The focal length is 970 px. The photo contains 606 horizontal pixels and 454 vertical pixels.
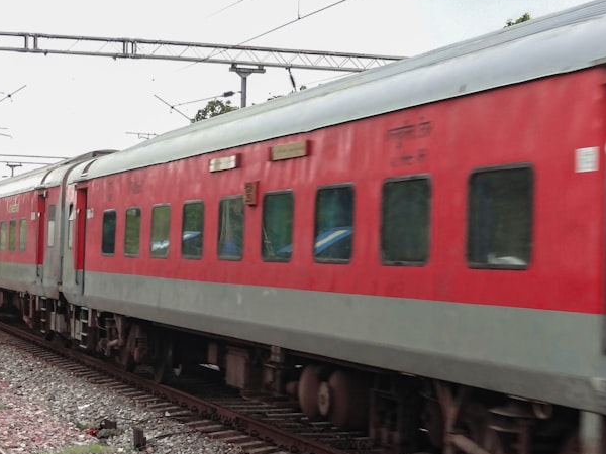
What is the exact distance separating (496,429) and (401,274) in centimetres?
160

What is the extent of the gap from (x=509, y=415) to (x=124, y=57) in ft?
55.7

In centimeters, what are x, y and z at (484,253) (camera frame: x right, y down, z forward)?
(126, 19, 674)

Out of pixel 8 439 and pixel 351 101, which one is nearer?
pixel 351 101

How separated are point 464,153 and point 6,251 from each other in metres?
18.2

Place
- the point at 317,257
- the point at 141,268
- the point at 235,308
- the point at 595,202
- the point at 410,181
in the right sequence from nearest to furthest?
1. the point at 595,202
2. the point at 410,181
3. the point at 317,257
4. the point at 235,308
5. the point at 141,268

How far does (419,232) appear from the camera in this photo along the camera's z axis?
7.49 m

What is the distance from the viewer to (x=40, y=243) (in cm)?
1988

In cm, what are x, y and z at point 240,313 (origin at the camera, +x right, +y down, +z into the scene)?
(-67, 94, 1056)

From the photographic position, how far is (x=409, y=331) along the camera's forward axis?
7566mm

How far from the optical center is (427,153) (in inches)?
293

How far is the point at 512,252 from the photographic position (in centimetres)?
645

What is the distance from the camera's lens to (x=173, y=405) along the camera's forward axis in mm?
12744

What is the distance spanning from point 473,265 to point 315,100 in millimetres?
3350

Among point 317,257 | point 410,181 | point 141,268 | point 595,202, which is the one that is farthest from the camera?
point 141,268

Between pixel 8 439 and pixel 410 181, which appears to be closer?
pixel 410 181

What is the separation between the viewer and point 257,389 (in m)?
11.4

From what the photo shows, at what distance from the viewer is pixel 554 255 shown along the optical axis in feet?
19.8

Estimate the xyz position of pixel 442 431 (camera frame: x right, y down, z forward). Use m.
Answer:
(1.16, 1.70, 8.05)

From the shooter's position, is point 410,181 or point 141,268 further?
point 141,268

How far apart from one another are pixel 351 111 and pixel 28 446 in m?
5.08

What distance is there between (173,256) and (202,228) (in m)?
1.01

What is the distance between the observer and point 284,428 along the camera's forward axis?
35.8 ft
